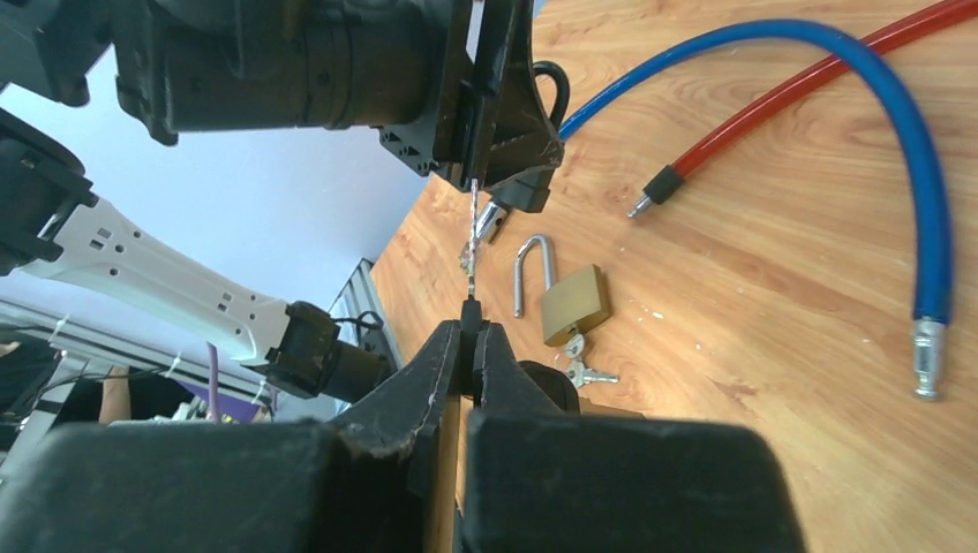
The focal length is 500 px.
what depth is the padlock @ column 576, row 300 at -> around 367 mm
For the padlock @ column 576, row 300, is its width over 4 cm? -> yes
